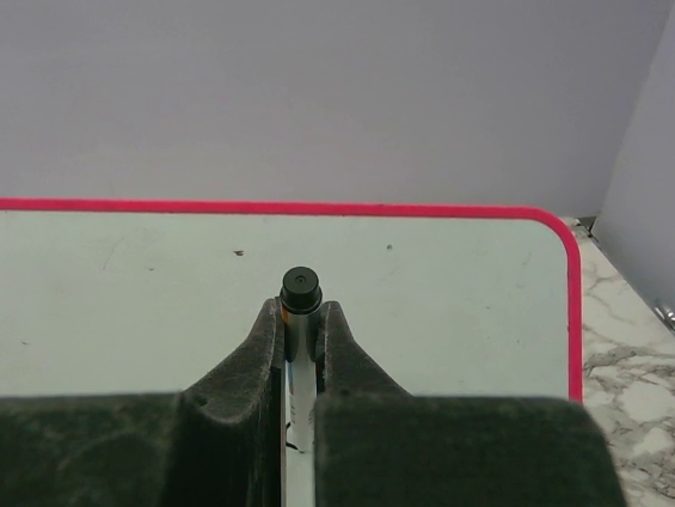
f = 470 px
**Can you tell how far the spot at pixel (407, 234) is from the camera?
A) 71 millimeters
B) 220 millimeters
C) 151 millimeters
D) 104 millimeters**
B)

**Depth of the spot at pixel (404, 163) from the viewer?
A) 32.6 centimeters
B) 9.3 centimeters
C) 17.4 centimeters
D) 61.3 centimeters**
D)

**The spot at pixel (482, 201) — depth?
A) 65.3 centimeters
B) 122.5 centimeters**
A)

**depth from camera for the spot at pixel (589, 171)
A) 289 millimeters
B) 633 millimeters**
B)

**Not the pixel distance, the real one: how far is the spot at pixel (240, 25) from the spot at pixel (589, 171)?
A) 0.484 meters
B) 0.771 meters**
A)

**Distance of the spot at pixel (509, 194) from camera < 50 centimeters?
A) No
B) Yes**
A)

